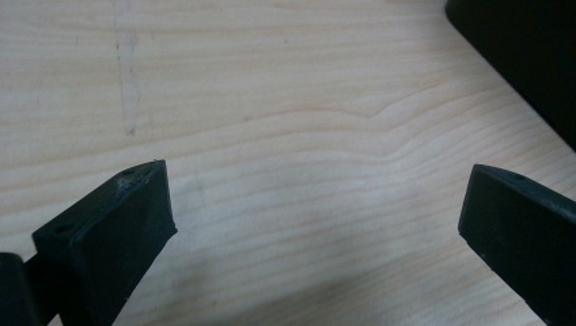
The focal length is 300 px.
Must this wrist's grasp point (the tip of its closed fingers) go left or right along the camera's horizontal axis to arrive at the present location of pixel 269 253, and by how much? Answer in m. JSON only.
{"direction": "left", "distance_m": 0.017}

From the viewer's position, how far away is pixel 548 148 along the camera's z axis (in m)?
0.16

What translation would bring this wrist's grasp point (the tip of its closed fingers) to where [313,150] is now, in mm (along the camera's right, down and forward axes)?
(2, -13, 32)

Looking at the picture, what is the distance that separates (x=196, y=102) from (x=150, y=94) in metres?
0.02

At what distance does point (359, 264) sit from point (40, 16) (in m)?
0.22

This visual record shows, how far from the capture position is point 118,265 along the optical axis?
0.218ft

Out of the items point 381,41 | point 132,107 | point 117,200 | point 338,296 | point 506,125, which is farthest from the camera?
point 381,41

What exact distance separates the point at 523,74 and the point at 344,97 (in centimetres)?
11.7

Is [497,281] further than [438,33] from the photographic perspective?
No

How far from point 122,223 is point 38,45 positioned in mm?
156

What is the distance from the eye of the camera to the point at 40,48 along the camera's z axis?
15.9cm

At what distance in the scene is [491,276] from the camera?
0.12 meters

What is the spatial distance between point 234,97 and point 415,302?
0.413 ft

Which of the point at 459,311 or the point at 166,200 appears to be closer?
the point at 166,200

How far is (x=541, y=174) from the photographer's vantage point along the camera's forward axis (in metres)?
0.15

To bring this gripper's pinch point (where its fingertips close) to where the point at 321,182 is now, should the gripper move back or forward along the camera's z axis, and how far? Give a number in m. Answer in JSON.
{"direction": "forward", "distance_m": 0.023}

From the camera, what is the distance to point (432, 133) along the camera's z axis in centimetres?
16.0

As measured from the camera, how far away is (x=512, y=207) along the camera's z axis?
2.87 inches

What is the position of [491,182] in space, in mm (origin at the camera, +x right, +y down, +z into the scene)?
(55, 5, 79)

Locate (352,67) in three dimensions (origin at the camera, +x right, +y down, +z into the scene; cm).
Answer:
(4.1, -5.9, 18.2)

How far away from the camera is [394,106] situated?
168mm

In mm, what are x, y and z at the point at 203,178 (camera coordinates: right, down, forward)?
(-37, 7, 129)

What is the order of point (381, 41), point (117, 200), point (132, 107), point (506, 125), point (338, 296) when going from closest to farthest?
1. point (117, 200)
2. point (338, 296)
3. point (132, 107)
4. point (506, 125)
5. point (381, 41)

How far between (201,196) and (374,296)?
3.14 inches

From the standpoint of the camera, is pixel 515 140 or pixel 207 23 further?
pixel 207 23

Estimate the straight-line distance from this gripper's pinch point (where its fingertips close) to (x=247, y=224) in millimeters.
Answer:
34

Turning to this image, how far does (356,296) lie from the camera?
11.1 cm
